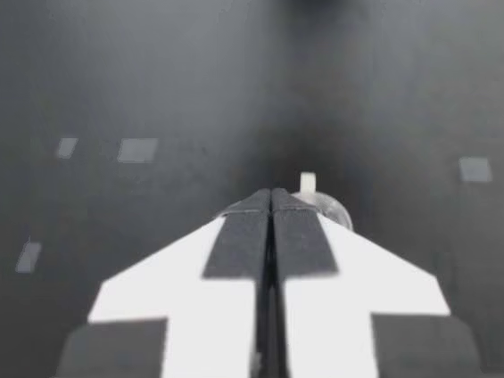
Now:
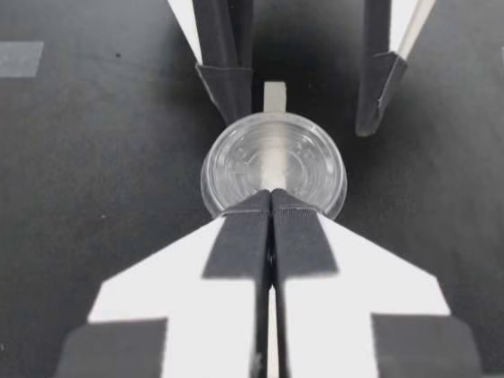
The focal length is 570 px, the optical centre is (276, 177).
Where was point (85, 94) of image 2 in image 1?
[184, 175]
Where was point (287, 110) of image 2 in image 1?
[316, 190]
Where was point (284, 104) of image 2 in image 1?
[314, 187]
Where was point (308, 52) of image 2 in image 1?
[331, 154]
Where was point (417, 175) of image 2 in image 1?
[399, 237]
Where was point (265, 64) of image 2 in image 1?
[301, 159]
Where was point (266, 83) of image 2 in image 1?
[302, 172]
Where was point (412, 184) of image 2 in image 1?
[396, 243]
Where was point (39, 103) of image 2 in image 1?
[154, 179]
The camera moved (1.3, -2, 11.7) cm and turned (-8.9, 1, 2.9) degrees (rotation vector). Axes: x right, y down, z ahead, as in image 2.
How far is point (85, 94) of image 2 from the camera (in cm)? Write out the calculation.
Same point in image 1: (184, 175)
Lens distortion: small
Corrected for the turn = (184, 175) rotated by (8.9, -1, -2.9) degrees = (170, 91)
Parallax in x = 170 − 85 = 85 px
Pixels from centre = 170 − 276 = -106 px
Depth = (focal length × move right − pixels from centre × move ahead) / parallax = (570 × 1.3 − (-106) × 11.7) / 85 = (741 − (-1240.2)) / 85 = 1981.2 / 85 = 23.3 cm
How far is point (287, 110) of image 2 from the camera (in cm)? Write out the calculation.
Same point in image 1: (316, 190)
Lens distortion: small
Corrected for the turn = (316, 190) rotated by (8.9, -1, -2.9) degrees = (305, 99)
Parallax in x = 305 − 287 = 18 px
Pixels from centre = 305 − 276 = 29 px
Depth = (focal length × move right − pixels from centre × move ahead) / parallax = (570 × 1.3 − 29 × 11.7) / 18 = (741 − 339.3) / 18 = 401.7 / 18 = 22.3 cm
